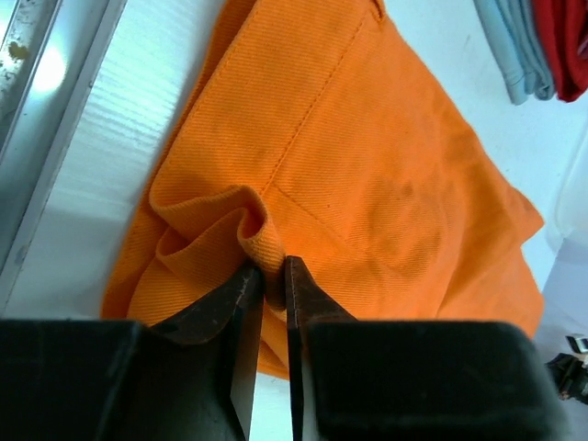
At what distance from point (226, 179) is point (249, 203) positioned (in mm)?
19

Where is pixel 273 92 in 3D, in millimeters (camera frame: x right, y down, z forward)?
(-6, -56, 153)

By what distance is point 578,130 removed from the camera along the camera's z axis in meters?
0.615

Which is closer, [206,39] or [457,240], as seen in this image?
[206,39]

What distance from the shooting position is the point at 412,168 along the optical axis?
0.237 metres

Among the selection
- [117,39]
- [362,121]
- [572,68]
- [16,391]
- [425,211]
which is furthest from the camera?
[572,68]

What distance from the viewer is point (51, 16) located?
0.369 ft

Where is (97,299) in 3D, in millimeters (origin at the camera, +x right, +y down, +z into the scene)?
(-74, 30, 139)

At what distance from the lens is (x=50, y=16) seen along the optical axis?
0.112m

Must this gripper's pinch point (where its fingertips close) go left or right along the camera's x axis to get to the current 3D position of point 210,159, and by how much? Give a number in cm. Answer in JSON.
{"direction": "left", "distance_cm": 2.5}

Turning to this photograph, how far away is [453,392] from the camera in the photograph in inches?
1.21

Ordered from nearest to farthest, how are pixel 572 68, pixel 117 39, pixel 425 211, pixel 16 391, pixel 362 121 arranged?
pixel 16 391, pixel 117 39, pixel 362 121, pixel 425 211, pixel 572 68

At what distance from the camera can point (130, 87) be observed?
0.411 feet

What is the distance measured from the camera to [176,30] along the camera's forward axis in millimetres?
130

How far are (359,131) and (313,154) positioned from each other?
1.39 inches

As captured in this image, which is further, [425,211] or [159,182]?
[425,211]

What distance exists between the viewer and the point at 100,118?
0.399ft

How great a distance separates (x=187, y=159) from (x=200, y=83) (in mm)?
30

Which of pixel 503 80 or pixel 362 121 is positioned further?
pixel 503 80

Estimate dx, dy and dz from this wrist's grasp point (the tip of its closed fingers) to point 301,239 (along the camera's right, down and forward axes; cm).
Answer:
(1.3, -0.9, 3.3)

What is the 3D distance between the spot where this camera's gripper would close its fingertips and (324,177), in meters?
0.057

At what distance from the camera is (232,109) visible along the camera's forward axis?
14.7cm

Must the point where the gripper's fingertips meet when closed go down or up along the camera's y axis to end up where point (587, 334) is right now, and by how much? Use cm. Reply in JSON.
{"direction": "down", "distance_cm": 25.5}

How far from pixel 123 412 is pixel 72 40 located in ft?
0.411

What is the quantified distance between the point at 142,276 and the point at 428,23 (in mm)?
227

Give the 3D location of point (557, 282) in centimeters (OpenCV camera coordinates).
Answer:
(71.0, 15.4, 93.7)

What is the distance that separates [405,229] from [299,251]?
0.289 ft
